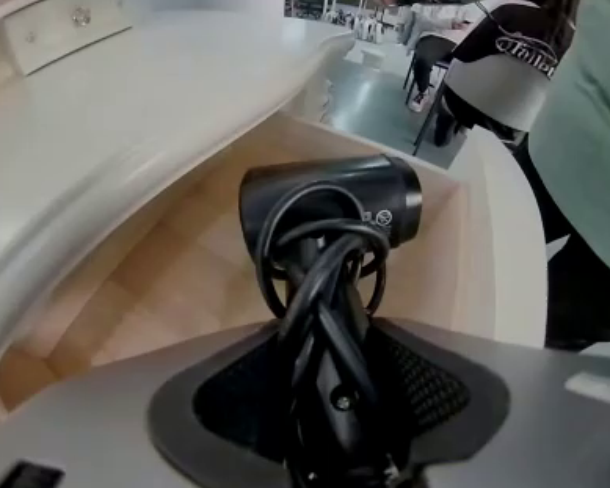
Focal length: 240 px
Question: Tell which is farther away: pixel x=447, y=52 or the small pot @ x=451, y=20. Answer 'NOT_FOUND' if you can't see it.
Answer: NOT_FOUND

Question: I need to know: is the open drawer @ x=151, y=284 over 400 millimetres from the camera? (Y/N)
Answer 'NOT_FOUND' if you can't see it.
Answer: N

